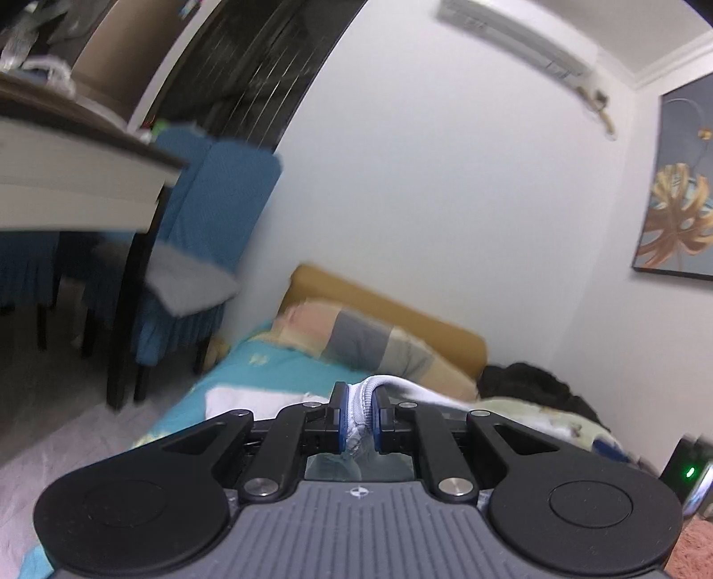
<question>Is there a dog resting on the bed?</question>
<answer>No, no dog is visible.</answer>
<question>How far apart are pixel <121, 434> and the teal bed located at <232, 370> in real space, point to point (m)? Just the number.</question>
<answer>0.480</answer>
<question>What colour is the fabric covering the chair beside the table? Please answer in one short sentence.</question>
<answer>The fabric covering the chair is blue.</answer>
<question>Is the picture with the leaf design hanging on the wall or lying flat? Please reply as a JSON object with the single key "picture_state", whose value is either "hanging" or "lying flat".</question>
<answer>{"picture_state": "hanging"}</answer>
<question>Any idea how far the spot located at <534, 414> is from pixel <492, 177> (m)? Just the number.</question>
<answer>1.026</answer>
